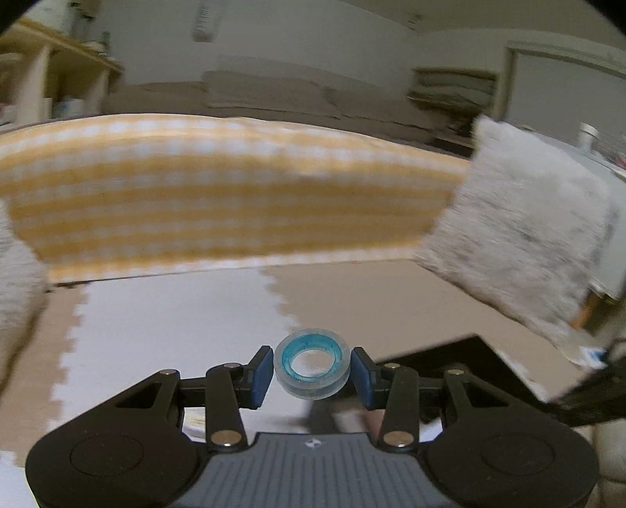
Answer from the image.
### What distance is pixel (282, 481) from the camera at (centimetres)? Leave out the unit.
4.8

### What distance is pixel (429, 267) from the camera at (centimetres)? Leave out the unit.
55.9

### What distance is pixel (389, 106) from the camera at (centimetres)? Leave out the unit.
166.6

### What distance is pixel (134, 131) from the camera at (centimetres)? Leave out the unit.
27.3

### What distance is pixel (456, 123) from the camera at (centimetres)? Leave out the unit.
168.3

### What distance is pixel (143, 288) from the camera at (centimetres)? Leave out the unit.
37.3

